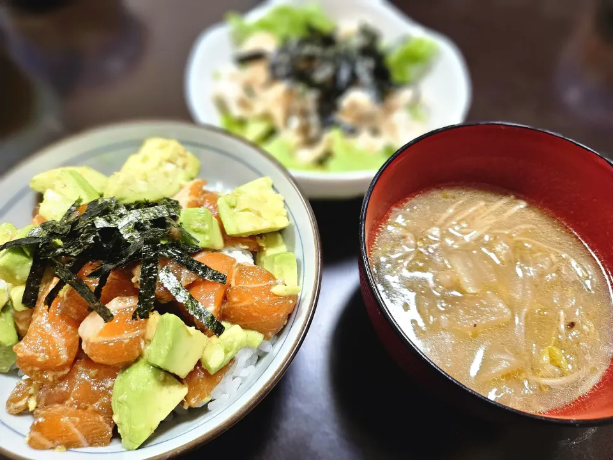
How wide is the nori topping on salad located at 334,66, so I know how far to open the claw?
1) 14.8 cm 2) 7.5 cm
-> 2)
what length is the avocado chunk located at 154,172
1) 1.0 cm 2) 3.8 cm 3) 2.0 cm
-> 2)
Depth reading at the nori topping on salad located at 334,66?
1) 38.4 cm 2) 18.0 cm
-> 1)
Give me the depth of the avocado chunk located at 154,172.
1) 23.9 cm 2) 11.9 cm
-> 1)
